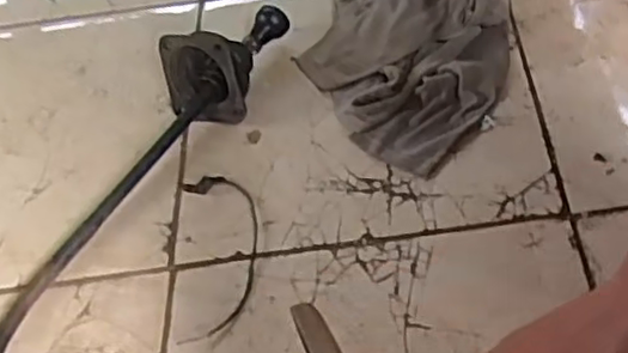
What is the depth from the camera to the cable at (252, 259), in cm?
77.5
